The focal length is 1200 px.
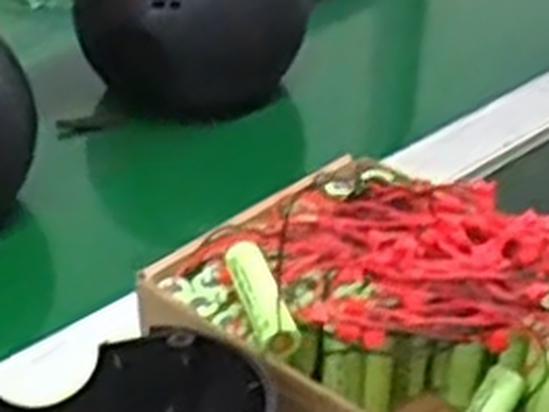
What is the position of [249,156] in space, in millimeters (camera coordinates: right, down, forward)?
(-16, -31, 750)

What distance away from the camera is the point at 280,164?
75.4 centimetres

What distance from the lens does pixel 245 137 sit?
74.8 cm

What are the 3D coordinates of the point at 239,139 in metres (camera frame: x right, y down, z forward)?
(-0.022, -0.041, 0.748)

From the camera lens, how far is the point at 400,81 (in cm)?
133.3

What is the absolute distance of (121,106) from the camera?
2.267ft

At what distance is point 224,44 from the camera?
659 millimetres

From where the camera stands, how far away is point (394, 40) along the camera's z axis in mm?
1315

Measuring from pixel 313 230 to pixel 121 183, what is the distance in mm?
289

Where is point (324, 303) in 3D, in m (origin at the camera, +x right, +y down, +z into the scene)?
(0.018, 0.036, 0.447)

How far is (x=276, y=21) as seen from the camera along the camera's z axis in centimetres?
67.8

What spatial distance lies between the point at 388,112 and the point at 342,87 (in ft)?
0.213

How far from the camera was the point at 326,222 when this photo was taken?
18.72 inches

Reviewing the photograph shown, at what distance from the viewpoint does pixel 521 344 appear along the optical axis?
442 millimetres
